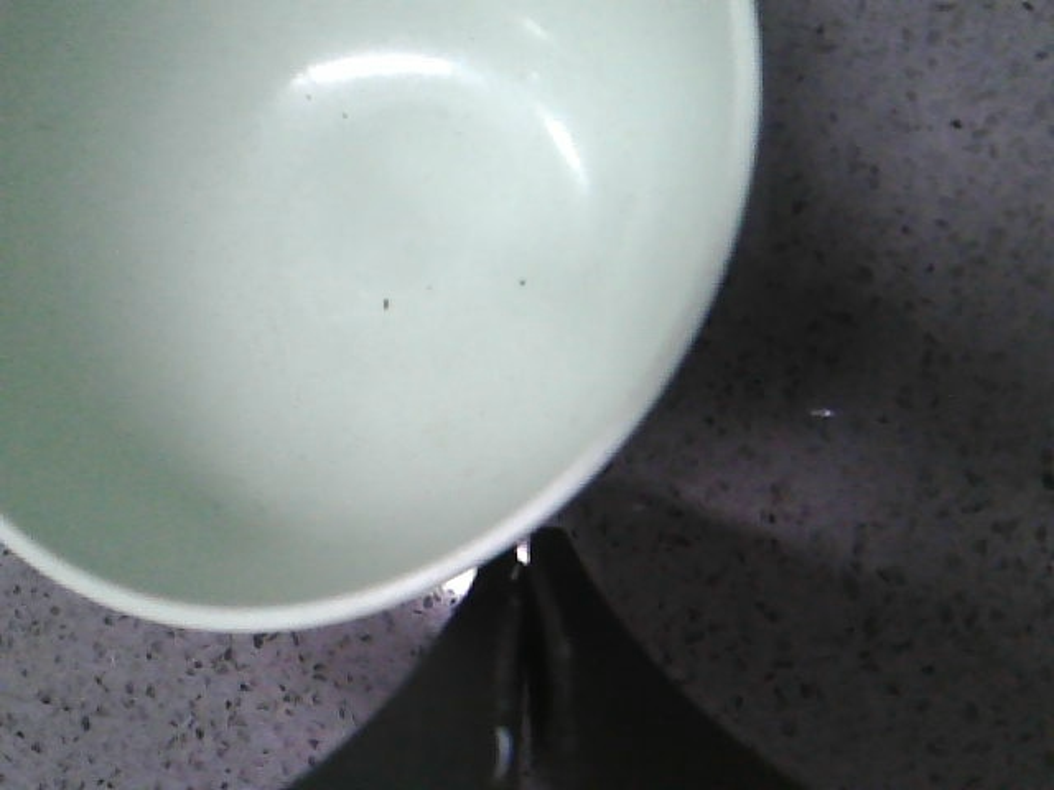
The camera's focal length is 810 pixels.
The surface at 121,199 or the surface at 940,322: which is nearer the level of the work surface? The surface at 940,322.
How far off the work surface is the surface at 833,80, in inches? 0.0 in.
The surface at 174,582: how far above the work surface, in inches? 2.0 in.
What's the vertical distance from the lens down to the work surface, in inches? 5.9 in.
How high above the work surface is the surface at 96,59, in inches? 1.4 in.
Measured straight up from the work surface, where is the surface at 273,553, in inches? 1.5 in.
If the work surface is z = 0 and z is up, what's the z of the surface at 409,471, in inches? 0.7 in.
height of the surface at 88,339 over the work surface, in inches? 1.2 in.
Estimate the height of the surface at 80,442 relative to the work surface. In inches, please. 1.6 in.
